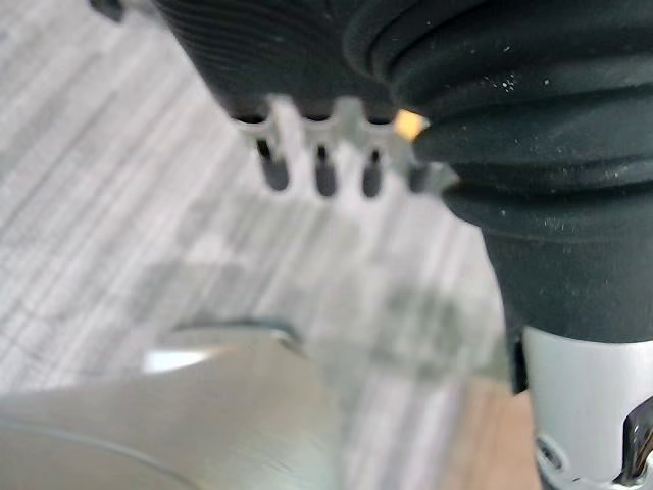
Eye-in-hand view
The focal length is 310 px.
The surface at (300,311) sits 50 cm from the camera.
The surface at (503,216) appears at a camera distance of 7 cm.
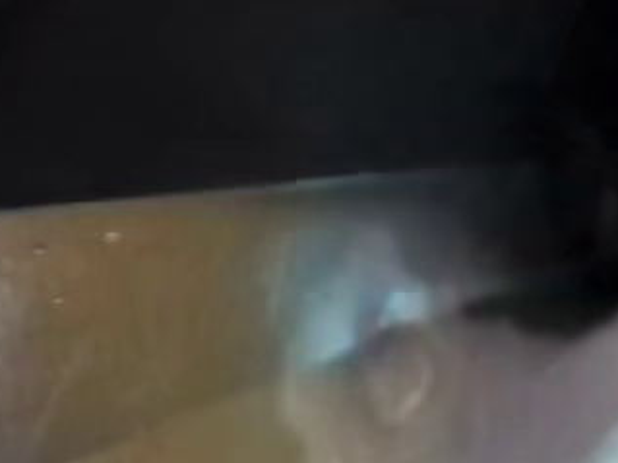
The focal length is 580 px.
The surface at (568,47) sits 8 cm from the camera.
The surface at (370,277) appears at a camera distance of 8 cm.
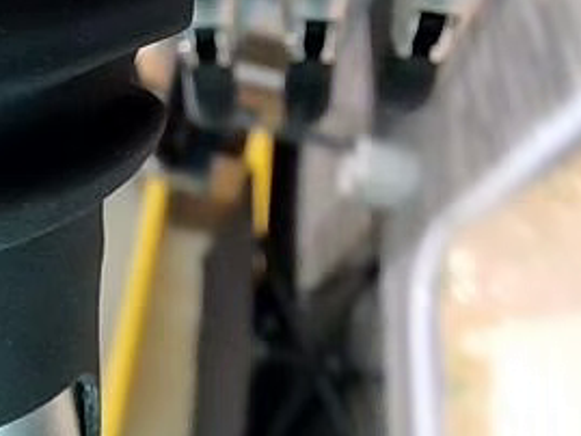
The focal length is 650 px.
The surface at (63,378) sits 7 cm from the camera.
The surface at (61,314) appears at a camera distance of 7 cm.
